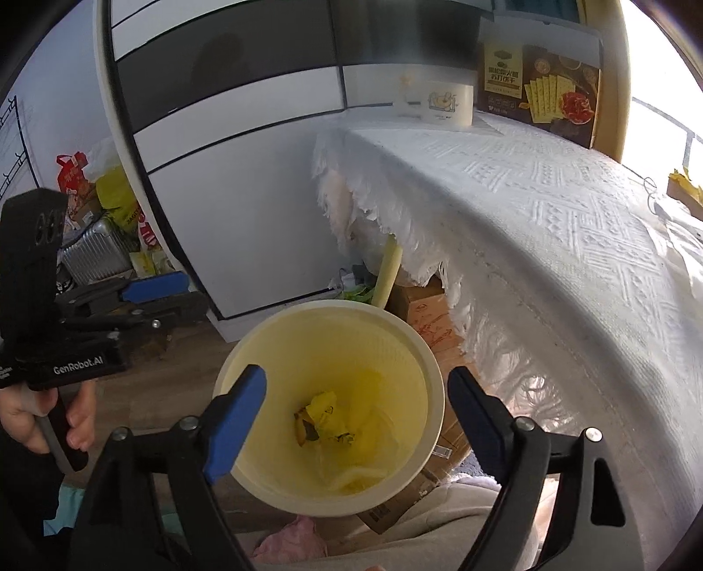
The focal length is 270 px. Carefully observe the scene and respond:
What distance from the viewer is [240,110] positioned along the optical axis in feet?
1.633

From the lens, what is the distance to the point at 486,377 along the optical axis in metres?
0.201

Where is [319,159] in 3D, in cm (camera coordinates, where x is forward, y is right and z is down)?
(56.8, -8.3, -31.3)

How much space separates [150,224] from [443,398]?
0.831 m

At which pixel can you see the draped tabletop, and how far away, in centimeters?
(549, 211), 17.2 centimeters

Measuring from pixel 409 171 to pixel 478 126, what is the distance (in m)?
0.290

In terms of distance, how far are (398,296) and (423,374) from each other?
485 mm

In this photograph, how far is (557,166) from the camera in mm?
255

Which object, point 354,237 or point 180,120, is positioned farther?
point 354,237

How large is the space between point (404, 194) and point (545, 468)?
0.269 m

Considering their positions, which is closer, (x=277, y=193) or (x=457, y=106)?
(x=457, y=106)

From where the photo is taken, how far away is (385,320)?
292 mm

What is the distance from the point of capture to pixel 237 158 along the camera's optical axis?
1.905ft

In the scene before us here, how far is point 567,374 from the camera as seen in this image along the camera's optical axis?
116 mm

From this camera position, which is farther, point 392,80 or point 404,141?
point 392,80

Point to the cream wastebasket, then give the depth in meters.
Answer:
(327,409), 0.371 meters

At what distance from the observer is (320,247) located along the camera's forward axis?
85.5 cm

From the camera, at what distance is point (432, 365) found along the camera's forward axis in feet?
0.809

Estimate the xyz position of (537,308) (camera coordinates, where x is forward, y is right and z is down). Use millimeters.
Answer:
(135, 109, 9)
